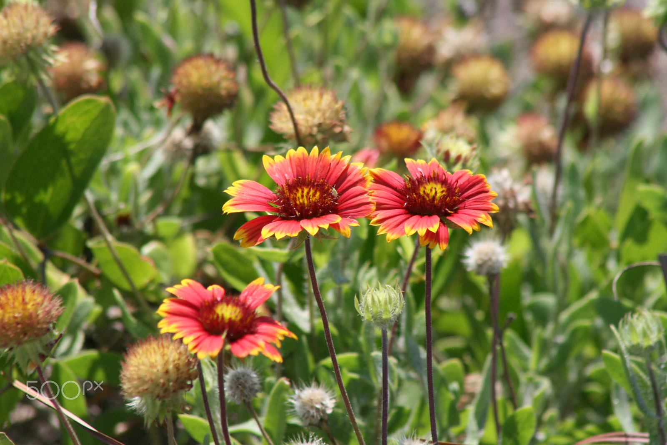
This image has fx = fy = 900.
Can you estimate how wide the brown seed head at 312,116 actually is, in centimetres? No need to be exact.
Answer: Around 3 cm across.
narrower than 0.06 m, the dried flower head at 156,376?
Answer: Yes
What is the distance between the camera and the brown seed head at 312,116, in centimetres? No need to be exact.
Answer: Close to 40 cm.
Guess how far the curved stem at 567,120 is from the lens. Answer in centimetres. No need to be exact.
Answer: 49 cm.
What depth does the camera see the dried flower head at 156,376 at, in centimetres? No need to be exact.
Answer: The dried flower head at 156,376 sits about 33 cm away.
